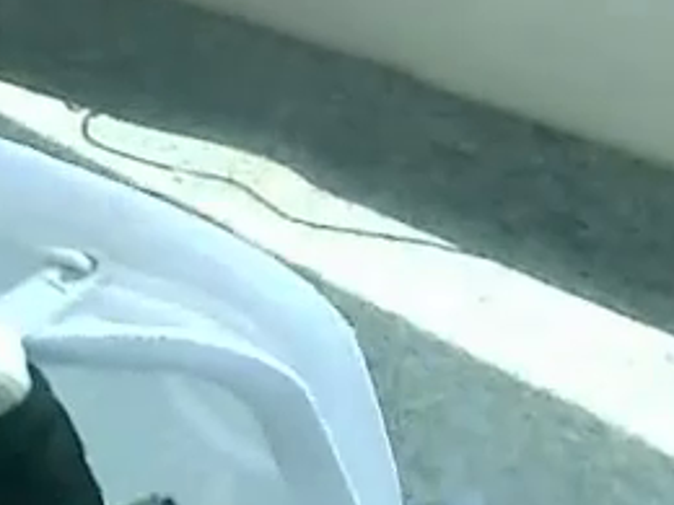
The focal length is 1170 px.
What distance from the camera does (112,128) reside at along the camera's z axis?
21.97 inches

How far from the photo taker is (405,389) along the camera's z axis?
421 mm

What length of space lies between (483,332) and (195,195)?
14.8cm

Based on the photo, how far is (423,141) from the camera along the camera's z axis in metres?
0.549

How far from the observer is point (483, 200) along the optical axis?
51.1 centimetres

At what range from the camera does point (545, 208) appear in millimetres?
508

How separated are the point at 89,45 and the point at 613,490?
1.231 ft

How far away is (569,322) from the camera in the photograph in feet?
1.475

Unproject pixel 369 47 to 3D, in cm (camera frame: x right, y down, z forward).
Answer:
(1.6, -10.6, 61.4)

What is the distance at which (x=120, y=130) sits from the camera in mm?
556

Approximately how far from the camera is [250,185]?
52.0 centimetres

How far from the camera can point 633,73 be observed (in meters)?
0.527

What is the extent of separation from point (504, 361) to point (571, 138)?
0.512ft

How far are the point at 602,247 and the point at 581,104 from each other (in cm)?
9.2

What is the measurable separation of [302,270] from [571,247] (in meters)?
0.111

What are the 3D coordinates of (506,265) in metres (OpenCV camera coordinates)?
(0.068, 0.005, 0.477)

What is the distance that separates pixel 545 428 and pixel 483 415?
2.2cm

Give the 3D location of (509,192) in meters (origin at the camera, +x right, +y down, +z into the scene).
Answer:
(0.075, -0.026, 0.516)
